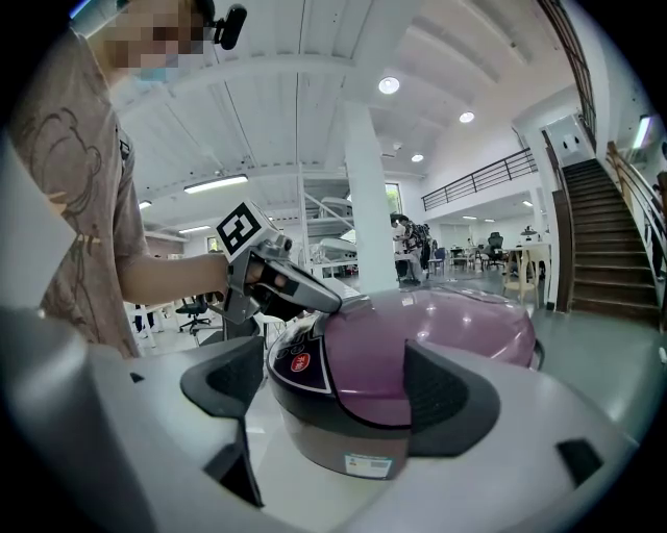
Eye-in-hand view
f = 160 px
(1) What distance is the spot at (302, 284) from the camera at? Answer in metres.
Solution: 0.177 m
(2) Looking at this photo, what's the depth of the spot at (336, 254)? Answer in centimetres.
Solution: 151.2 cm
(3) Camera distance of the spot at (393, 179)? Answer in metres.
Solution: 7.024 m
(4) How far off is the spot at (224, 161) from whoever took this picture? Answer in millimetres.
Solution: 2125 mm
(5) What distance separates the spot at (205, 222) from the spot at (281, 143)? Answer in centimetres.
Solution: 406.2 cm
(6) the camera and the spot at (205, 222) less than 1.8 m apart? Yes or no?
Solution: no
